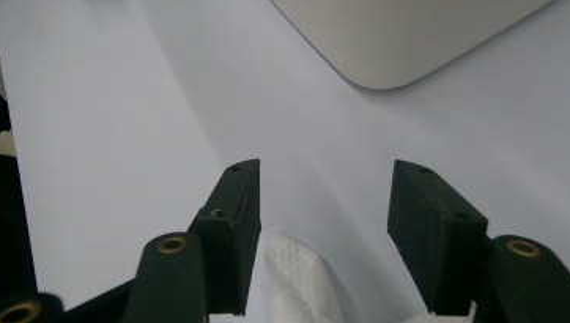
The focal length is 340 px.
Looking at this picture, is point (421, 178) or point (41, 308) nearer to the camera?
point (41, 308)

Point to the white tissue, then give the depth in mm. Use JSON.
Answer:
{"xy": [312, 303], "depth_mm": 154}

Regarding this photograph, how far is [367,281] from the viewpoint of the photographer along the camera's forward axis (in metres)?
0.158

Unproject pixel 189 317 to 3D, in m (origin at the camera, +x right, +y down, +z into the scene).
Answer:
(-0.014, 0.024, 0.052)

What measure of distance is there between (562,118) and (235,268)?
7.35 inches

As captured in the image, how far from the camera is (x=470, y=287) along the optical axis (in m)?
0.072

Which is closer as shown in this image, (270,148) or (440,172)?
(440,172)

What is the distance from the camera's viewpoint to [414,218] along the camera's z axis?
0.276 ft

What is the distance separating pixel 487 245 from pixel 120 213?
0.646 feet

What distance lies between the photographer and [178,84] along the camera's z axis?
24.5 cm

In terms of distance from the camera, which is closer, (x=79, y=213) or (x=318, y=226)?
(x=318, y=226)

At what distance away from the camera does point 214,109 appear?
0.227 m

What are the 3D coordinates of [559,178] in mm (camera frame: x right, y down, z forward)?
(131, 8, 159)

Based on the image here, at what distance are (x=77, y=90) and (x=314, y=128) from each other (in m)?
0.193

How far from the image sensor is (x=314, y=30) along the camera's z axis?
0.227 metres

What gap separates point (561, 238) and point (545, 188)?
24 mm

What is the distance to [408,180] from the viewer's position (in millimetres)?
89

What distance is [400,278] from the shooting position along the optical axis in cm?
15.5
